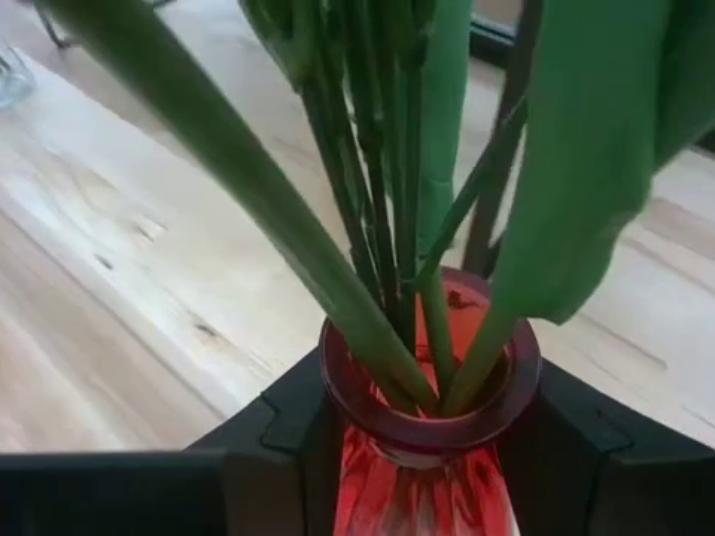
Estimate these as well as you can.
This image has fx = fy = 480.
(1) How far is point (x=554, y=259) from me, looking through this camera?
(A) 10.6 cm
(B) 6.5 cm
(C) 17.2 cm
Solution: B
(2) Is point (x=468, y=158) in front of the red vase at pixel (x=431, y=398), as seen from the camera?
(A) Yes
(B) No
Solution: B
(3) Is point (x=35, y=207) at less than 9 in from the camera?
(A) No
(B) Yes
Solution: A
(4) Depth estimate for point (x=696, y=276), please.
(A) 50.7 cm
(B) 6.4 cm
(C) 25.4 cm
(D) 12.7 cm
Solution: C
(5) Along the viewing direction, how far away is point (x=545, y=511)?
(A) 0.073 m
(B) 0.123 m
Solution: A
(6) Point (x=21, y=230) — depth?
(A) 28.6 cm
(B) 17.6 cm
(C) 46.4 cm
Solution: A
